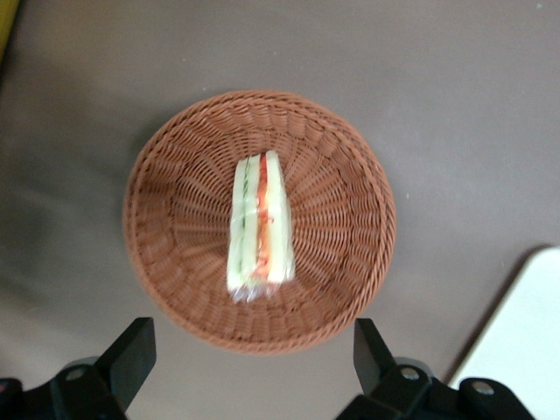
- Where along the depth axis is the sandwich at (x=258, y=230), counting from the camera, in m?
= 0.317
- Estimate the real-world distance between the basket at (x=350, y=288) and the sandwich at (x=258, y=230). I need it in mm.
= 140
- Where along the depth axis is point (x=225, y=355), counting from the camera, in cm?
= 46.6
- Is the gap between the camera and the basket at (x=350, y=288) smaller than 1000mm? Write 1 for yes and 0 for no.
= 1
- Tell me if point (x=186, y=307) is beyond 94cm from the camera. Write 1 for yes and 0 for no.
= 0
